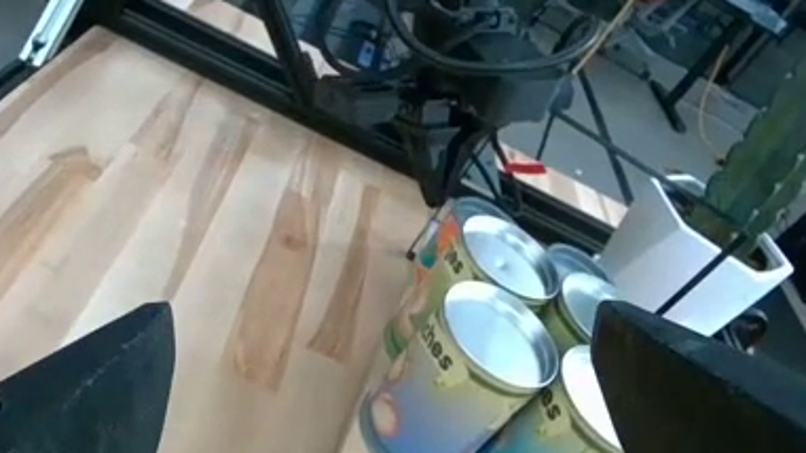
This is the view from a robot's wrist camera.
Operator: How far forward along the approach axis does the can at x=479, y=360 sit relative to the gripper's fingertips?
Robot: 19.1 centimetres.
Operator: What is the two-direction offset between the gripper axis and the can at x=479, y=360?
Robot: 5.8 centimetres right and 12.1 centimetres down.
